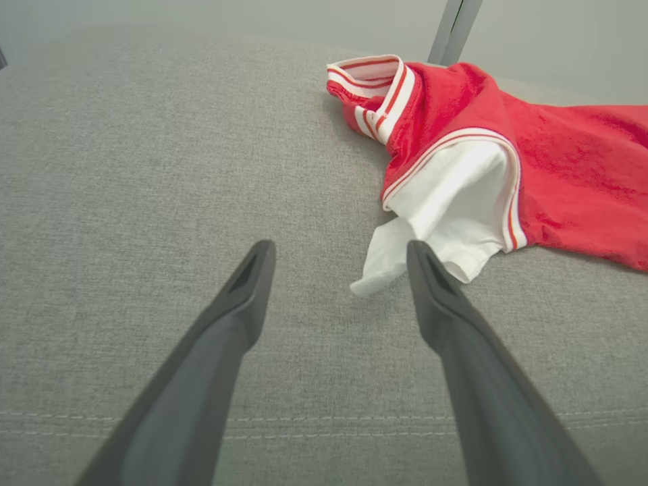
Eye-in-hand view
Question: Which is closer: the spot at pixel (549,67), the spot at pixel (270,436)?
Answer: the spot at pixel (270,436)

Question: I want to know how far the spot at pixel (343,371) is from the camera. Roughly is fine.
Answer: 17 cm

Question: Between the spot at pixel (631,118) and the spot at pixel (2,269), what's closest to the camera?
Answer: the spot at pixel (2,269)

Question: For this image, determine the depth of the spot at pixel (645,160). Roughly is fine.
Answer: 27 cm

